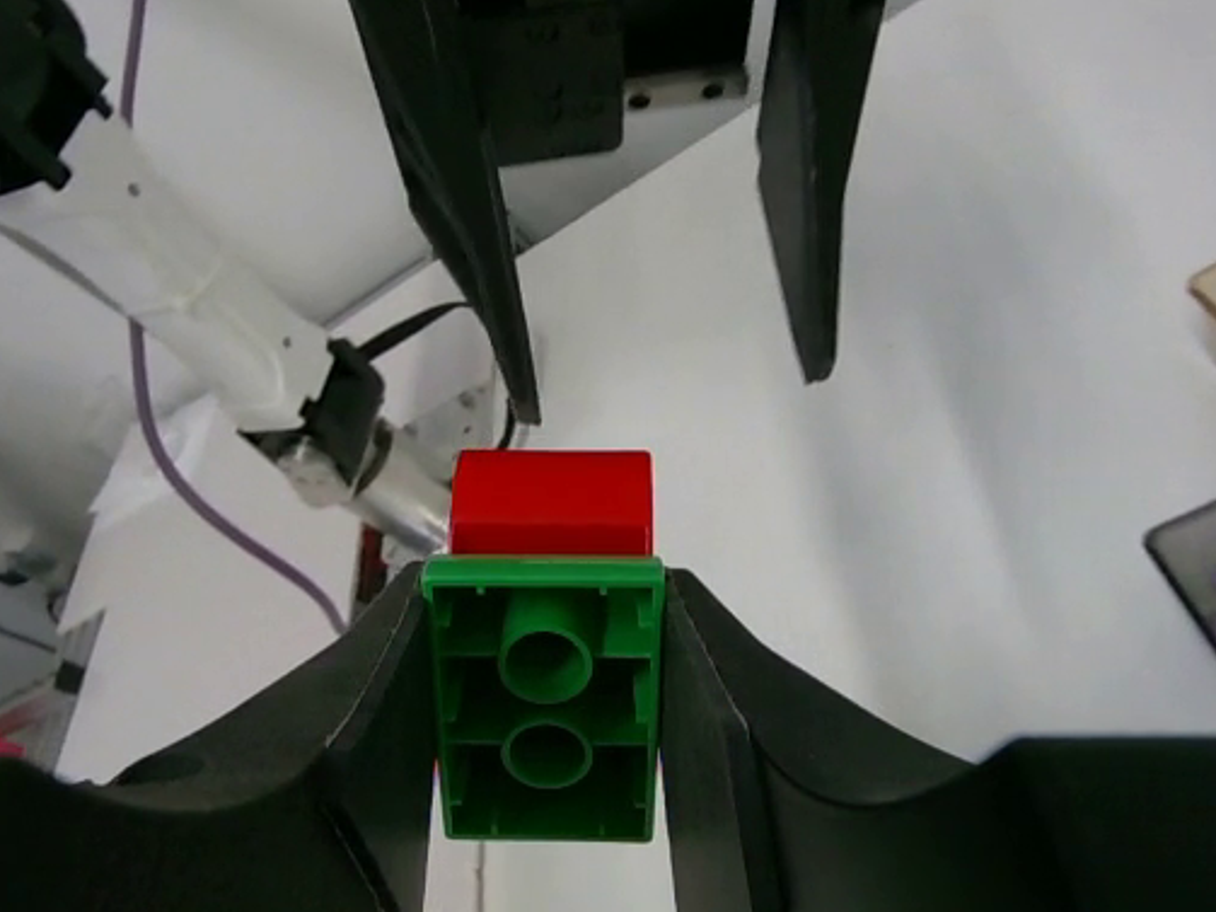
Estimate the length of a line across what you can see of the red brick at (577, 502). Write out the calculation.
Physical size ≈ 3.1 cm
Opposite edges: (451, 501), (652, 504)
Size in the image = √((652 − 451)² + (504 − 501)²) = 201 px
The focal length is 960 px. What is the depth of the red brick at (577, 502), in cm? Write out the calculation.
Distance = focal length × physical size ÷ size in the image = 960 × 3.1 ÷ 201 = 14.8 cm
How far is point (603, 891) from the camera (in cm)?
45.7
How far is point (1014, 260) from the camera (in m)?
0.50
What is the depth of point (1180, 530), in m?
0.32
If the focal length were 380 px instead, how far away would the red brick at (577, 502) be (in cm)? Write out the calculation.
Distance = focal length × physical size ÷ size in the image = 380 × 3.1 ÷ 201 = 5.9 cm
